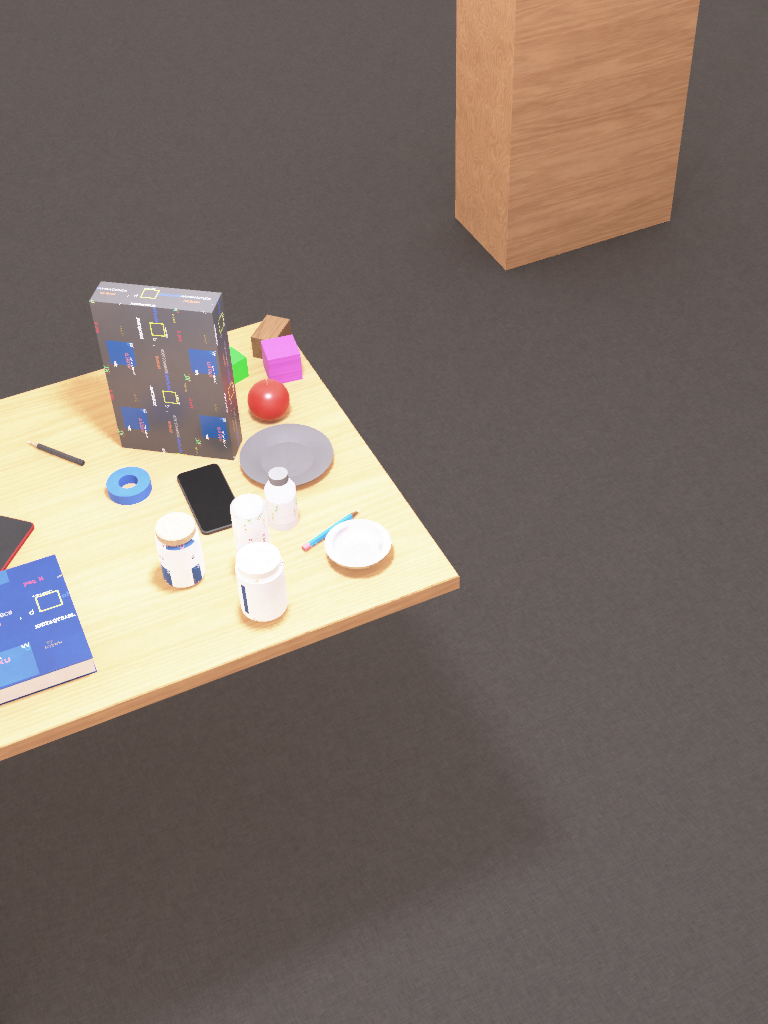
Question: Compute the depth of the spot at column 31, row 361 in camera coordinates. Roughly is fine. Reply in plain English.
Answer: In camera coordinates, the spot at column 31, row 361 has a depth of 3.6 m.

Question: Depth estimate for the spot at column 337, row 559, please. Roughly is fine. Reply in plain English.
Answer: Along the camera's viewing axis, the spot at column 337, row 559 is 2.1 m out.

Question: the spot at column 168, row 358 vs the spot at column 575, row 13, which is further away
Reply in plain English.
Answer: Of the spot at column 168, row 358 and the spot at column 575, row 13, the camera is farther from the spot at column 575, row 13.

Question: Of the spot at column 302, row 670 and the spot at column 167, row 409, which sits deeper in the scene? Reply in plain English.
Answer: Comparing the spot at column 167, row 409 and the spot at column 302, row 670, the more distant object is the spot at column 302, row 670.

